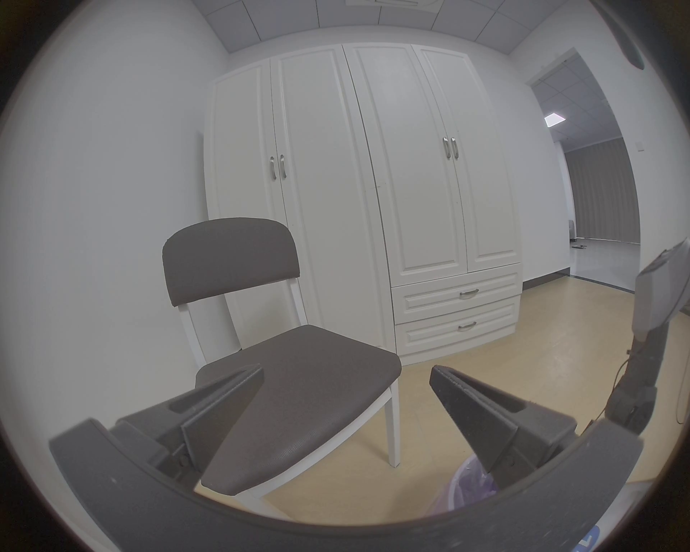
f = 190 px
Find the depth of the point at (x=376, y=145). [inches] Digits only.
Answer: 27.7
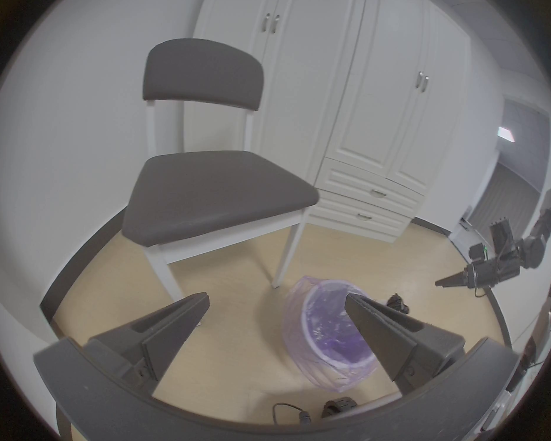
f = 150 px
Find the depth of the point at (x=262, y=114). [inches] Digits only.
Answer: 25.7
